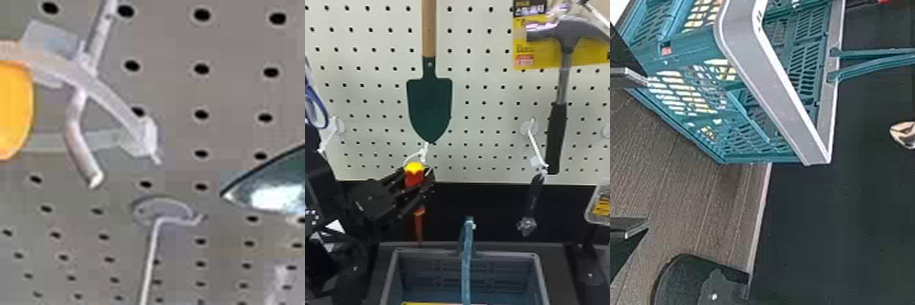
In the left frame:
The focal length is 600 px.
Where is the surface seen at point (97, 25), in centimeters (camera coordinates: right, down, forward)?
(-1.6, -3.7, 17.6)

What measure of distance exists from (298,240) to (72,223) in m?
0.133

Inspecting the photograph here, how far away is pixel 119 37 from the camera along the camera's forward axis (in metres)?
0.238

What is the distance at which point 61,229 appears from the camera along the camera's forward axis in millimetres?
367

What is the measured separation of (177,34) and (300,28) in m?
0.049

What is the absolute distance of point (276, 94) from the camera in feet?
0.835

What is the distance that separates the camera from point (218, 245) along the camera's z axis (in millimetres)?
365

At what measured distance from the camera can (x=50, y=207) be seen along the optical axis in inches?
13.75

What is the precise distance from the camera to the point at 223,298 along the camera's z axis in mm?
424

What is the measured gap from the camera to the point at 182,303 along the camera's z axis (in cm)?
43.8

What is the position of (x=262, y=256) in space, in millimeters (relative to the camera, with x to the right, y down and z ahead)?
(69, 65, 371)

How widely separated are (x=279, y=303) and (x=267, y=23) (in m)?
0.261

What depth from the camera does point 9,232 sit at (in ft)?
1.242

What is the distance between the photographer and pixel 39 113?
282 mm

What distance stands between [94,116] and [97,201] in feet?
0.245

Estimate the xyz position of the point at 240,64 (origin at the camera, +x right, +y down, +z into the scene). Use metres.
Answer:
(0.037, -0.037, 0.243)
